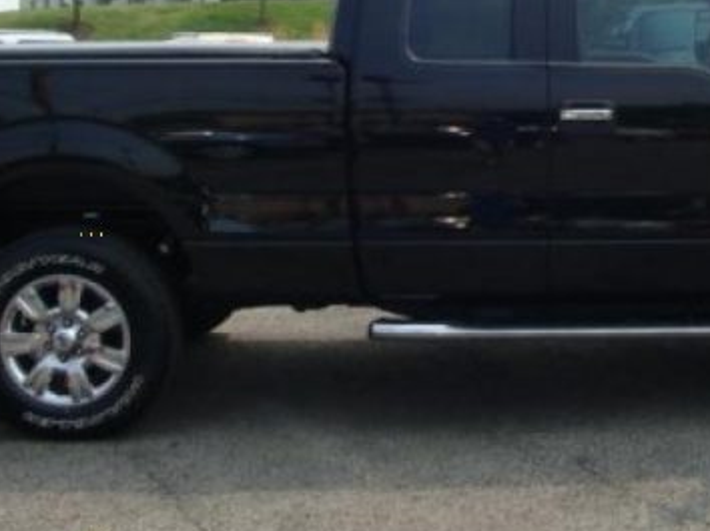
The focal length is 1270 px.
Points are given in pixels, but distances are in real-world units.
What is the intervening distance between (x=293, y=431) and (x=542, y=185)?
1405 mm

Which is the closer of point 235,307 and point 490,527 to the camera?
point 490,527

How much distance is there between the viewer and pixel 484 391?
223 inches

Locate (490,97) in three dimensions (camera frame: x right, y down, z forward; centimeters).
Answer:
(52, -65, 488)

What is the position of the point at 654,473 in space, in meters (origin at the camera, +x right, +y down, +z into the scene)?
(1.06, 0.73, 4.50)

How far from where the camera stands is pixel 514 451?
4829mm

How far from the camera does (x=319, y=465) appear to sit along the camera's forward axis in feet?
15.8

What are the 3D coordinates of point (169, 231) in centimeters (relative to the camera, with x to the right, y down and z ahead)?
(-74, -14, 525)

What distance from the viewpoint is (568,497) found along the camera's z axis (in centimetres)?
433

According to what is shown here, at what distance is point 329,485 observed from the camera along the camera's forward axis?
459cm

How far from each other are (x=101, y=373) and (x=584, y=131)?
2125 millimetres

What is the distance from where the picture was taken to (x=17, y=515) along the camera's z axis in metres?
4.47

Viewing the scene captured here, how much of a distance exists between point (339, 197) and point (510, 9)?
101 cm

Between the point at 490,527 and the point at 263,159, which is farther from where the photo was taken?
the point at 263,159

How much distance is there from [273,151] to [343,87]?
14.5 inches

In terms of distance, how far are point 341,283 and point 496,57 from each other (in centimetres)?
108

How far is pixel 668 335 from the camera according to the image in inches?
193

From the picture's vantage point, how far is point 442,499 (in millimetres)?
4387

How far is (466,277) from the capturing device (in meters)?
5.03

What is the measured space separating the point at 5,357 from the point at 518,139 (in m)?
2.16
